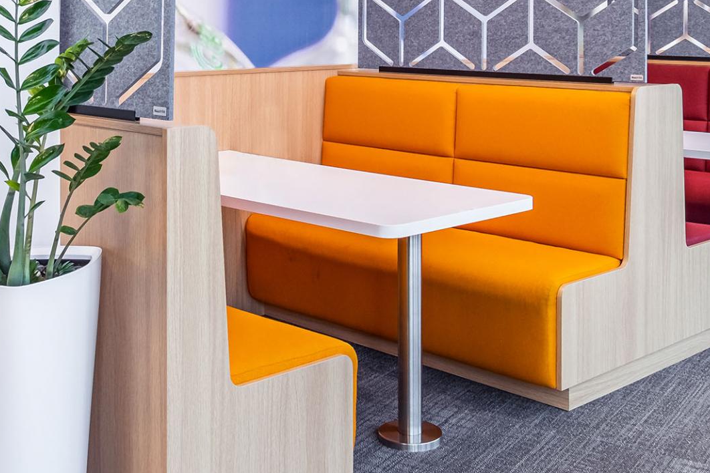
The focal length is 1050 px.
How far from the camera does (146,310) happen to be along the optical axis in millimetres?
2151

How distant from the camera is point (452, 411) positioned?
3.24 metres

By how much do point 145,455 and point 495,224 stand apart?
181 centimetres

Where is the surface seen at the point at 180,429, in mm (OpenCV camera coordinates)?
(-353, 390, 2142)

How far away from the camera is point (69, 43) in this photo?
7.86 ft

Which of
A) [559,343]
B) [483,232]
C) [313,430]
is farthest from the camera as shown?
[483,232]

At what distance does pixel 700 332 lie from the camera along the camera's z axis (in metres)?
3.77

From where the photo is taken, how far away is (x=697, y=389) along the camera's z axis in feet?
11.2

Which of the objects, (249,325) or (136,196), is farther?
(249,325)

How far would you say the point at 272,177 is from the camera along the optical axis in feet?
10.6

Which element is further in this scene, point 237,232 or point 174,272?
point 237,232

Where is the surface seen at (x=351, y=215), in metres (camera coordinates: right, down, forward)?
(-0.01, -0.05, 2.57)

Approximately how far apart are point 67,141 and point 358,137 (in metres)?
1.86

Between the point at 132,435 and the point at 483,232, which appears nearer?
the point at 132,435

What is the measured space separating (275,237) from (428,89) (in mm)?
795

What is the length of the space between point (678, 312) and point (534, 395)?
673 mm

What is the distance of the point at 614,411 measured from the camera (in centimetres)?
322

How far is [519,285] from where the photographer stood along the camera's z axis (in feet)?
10.3

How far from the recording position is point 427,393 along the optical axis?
3401 millimetres

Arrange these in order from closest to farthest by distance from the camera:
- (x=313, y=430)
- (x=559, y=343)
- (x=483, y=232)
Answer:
(x=313, y=430) → (x=559, y=343) → (x=483, y=232)

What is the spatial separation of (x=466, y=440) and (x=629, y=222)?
877mm

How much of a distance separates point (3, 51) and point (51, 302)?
490 millimetres

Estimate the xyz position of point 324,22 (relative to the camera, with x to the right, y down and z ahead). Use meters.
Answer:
(-0.13, -0.90, 4.39)
